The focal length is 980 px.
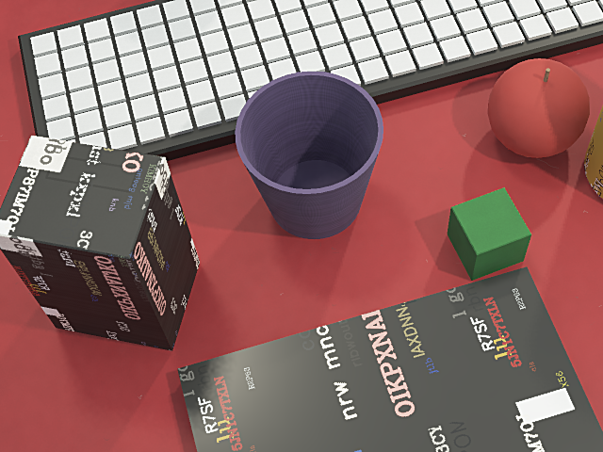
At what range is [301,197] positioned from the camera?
0.540m

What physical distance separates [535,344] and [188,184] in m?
0.239

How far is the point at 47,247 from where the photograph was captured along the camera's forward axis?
48.1 centimetres

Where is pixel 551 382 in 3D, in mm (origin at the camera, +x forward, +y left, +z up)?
(542, -138, -87)

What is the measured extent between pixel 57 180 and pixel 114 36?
21.3cm

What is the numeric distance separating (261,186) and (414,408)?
0.150m

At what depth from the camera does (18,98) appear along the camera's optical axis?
2.214 feet

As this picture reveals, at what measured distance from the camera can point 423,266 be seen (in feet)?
1.946

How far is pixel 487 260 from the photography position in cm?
56.9

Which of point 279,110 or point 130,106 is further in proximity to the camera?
point 130,106

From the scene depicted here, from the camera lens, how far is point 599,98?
645 mm

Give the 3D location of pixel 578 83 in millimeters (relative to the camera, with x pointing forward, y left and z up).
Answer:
(592, -167, 86)

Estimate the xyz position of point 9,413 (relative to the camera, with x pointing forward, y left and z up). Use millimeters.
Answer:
(563, 169, -109)

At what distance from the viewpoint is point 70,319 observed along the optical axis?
1.863ft

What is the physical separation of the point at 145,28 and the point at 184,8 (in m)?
0.031

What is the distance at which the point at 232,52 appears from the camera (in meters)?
0.665

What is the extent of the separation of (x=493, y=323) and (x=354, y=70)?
0.196 m

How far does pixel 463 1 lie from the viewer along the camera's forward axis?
67.1 cm

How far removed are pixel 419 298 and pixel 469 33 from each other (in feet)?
0.654
